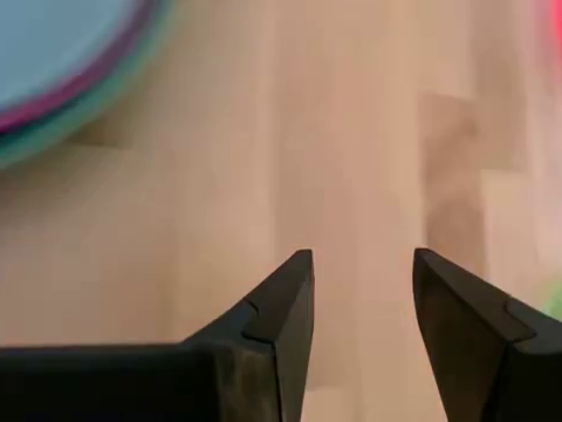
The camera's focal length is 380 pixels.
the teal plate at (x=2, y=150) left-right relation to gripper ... left
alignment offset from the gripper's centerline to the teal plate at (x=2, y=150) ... 0.120 m to the left; 0.031 m up
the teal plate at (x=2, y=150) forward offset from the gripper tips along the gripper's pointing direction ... 0.030 m
